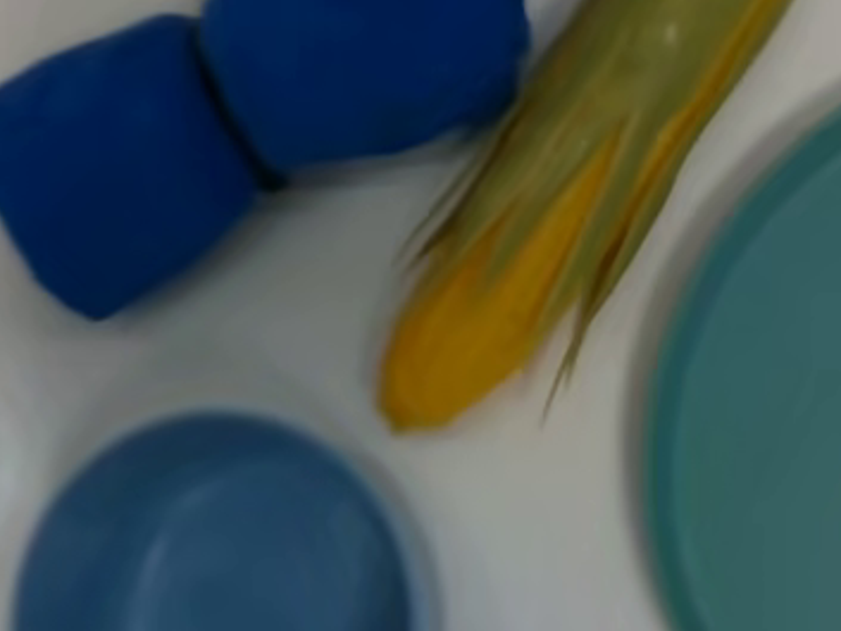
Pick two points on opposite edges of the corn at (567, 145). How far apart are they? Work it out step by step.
Real span ~ 4.3 cm
Opposite edges: (510, 112), (662, 202)
Span in pixels = sqrt((662 - 510)**2 + (202 - 112)**2) = 177 px
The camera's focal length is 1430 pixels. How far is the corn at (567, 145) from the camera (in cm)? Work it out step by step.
Depth = focal length * real span / span in pixels = 1430 * 4.3 / 177 = 34.7 cm
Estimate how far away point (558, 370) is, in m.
0.379
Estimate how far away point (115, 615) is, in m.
0.398
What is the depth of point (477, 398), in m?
0.366
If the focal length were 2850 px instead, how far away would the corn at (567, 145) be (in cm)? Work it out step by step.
Depth = focal length * real span / span in pixels = 2850 * 4.3 / 177 = 69.2 cm
